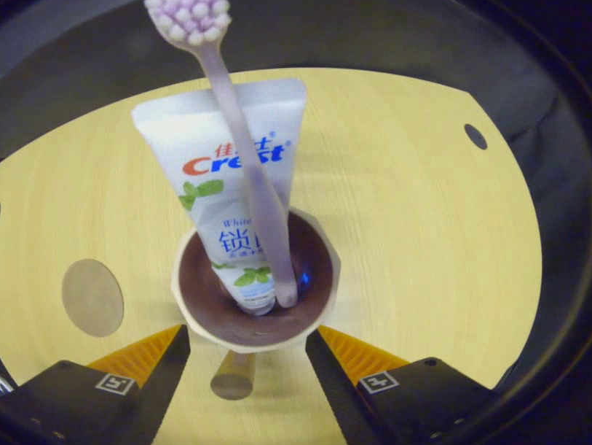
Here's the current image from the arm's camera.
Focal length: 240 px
Okay, the spot at pixel (131, 203) versus the spot at pixel (389, 136): which one's closer to the camera?
Answer:
The spot at pixel (131, 203) is nearer the lens.
What's the camera's distance to the spot at pixel (288, 396)? Answer in inches.
Answer:
It's 6.3 inches away.
Please tell me the depth of the spot at pixel (147, 233) as seen from the camera. Answer in inches.
Answer:
It's 7.4 inches away.
Tell me the distance between the spot at pixel (131, 203) and the spot at pixel (389, 136). Answer in inches.
Answer:
It's about 12.0 inches.
Work out how far the spot at pixel (348, 221) is from the camera's viewpoint. Answer in inches.
Answer:
It's about 8.3 inches away.
Checking: how far is the spot at pixel (147, 233) from the spot at pixel (288, 396)? Answer in inches.
Answer:
Looks like 8.8 inches.
Between the spot at pixel (348, 221) and the spot at pixel (387, 276), what's the distance? Answer in inches.
Answer:
About 2.6 inches, straight-line.
